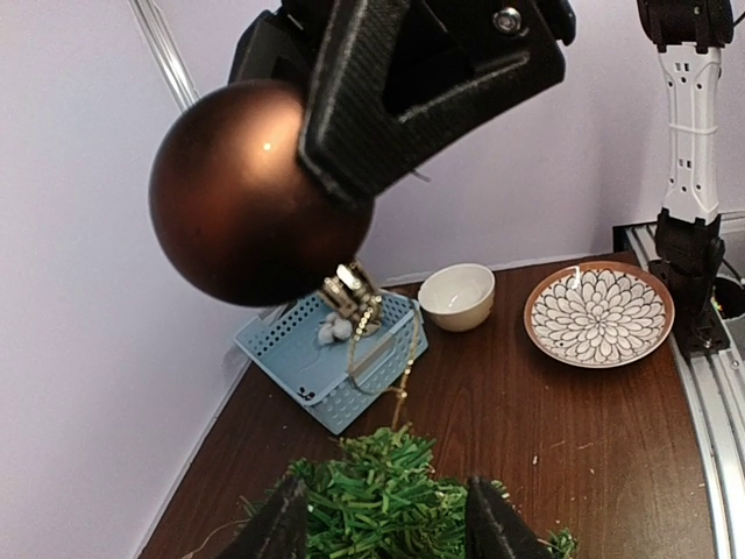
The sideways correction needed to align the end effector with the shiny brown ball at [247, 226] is 2 cm left.
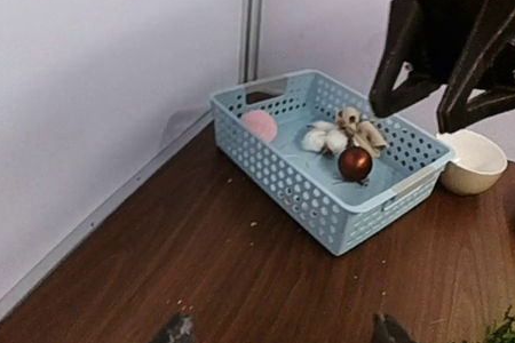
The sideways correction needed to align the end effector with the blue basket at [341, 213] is 6 cm right.
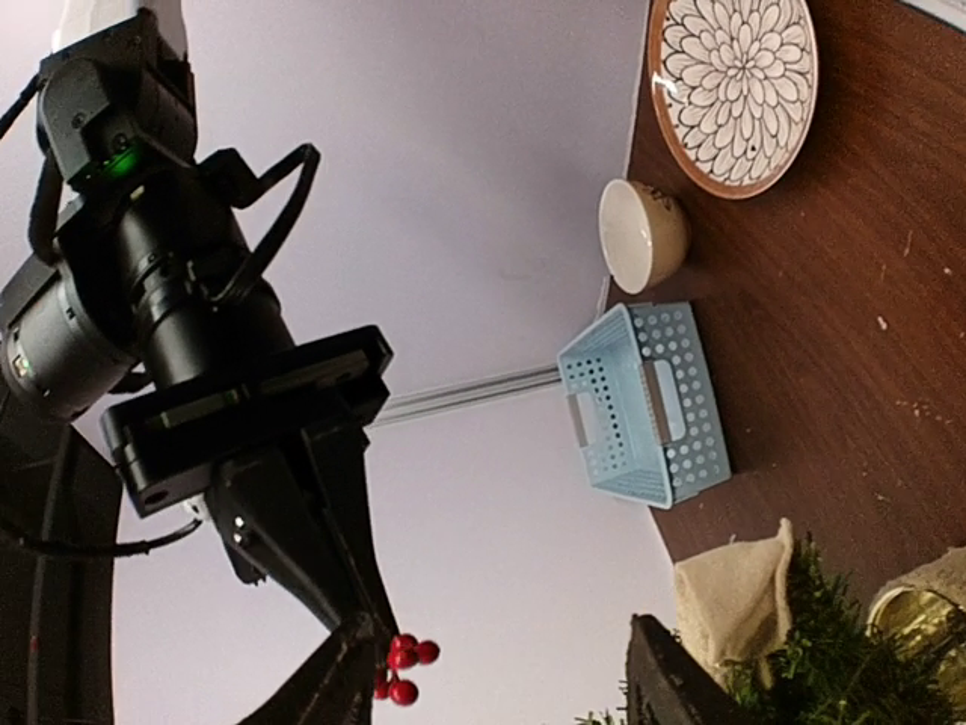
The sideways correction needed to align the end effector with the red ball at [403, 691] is 3 cm left.
